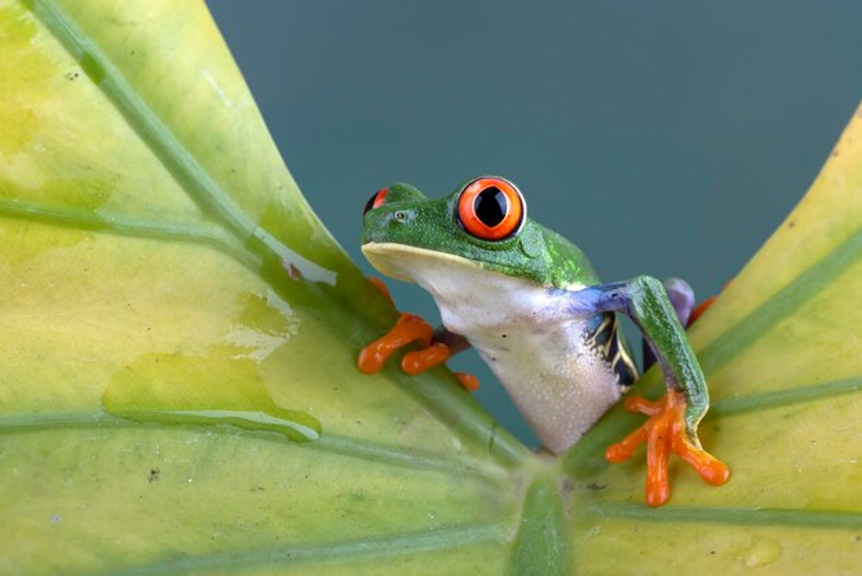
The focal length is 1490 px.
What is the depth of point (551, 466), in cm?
16.6
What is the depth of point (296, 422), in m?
0.163
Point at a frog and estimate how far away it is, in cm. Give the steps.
Location: (537, 321)
Opposite edges: (366, 203), (727, 467)
Size in pixels = √((727 - 366)² + (467 - 203)²) = 447 px
Real size ≈ 5.0 cm
Depth = focal length × real size / size in pixels = 1490 × 5.0 / 447 = 16.7 cm
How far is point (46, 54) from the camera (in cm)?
15.8
